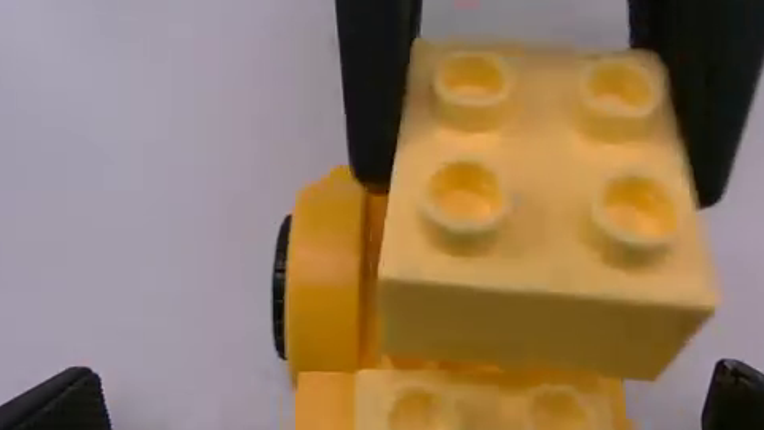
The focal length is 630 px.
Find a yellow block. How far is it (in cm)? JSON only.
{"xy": [544, 243], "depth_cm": 6.5}
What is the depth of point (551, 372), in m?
0.076
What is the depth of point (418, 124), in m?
0.074
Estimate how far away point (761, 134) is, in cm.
15.8
